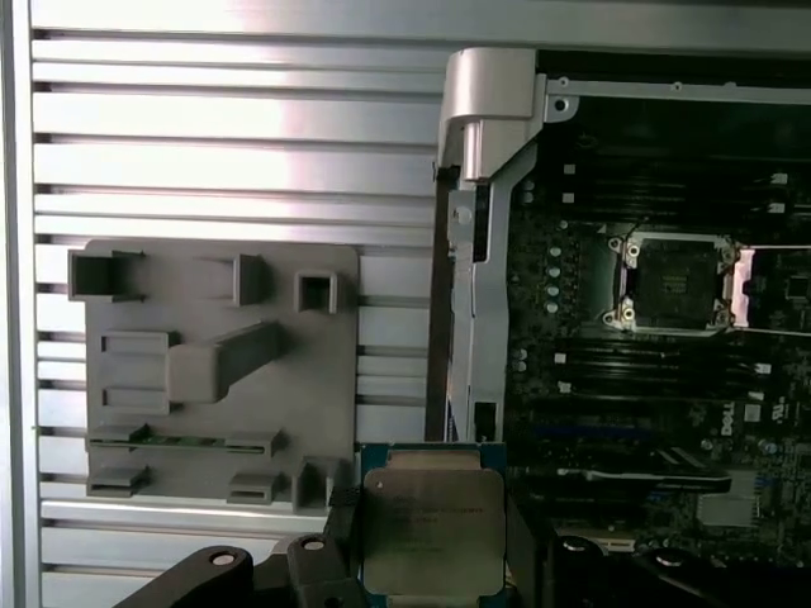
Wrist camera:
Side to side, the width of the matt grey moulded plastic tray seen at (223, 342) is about 22 centimetres.
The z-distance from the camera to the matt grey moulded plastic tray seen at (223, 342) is 29 centimetres.
